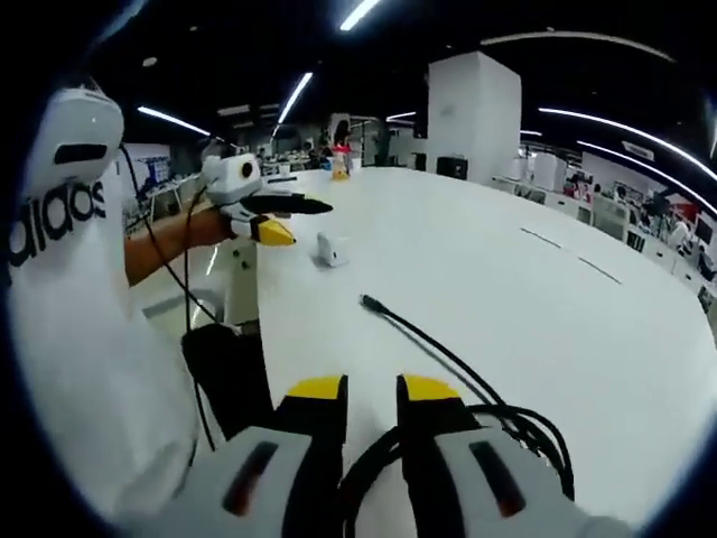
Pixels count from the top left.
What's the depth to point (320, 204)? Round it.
Around 0.33 m
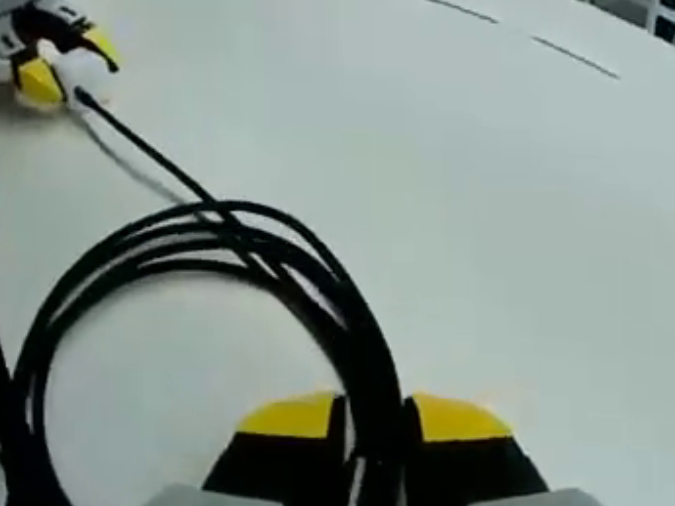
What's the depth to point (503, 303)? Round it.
Around 0.16 m
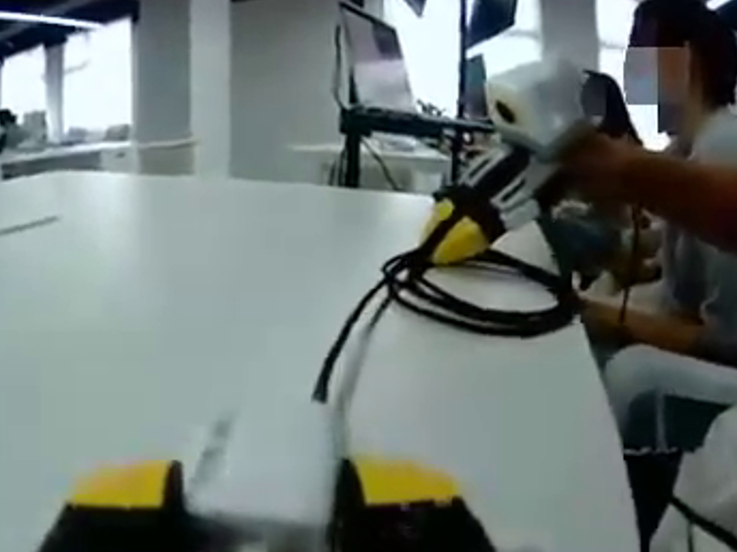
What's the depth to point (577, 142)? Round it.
Around 0.34 m
